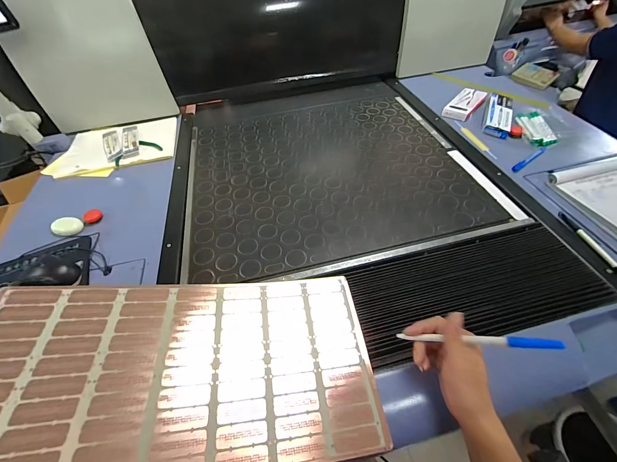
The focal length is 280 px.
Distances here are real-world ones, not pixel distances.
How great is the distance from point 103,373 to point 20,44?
1.011 metres

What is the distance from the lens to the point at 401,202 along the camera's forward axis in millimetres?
629

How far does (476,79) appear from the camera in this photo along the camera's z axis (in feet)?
3.596

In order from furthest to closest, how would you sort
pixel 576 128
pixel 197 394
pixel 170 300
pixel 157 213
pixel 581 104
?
pixel 581 104
pixel 576 128
pixel 157 213
pixel 170 300
pixel 197 394

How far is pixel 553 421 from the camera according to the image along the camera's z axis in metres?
0.885

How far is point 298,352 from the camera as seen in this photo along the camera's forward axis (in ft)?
1.322

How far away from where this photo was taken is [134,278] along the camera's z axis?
0.530 meters

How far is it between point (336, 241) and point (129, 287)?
1.196 feet

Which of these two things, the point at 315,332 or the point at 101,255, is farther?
the point at 101,255

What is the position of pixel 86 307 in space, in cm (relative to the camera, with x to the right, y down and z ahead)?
(-30.8, 10.6, 38.1)

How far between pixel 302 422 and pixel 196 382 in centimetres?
14.4

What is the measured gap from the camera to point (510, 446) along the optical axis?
0.303 metres

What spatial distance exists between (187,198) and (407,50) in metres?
1.070

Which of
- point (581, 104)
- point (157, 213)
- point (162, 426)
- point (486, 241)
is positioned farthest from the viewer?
point (581, 104)

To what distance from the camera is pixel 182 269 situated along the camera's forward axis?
1.759 feet

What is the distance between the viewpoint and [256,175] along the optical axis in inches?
28.39

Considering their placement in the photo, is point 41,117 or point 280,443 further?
point 41,117

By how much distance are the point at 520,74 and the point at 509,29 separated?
0.299m

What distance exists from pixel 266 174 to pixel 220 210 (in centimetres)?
15.9

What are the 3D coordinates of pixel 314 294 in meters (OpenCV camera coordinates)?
(0.010, 0.108, 0.468)

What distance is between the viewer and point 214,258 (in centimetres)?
55.1

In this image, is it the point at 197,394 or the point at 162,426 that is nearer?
the point at 162,426

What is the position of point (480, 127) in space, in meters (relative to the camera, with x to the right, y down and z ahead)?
(0.512, -0.308, 0.820)
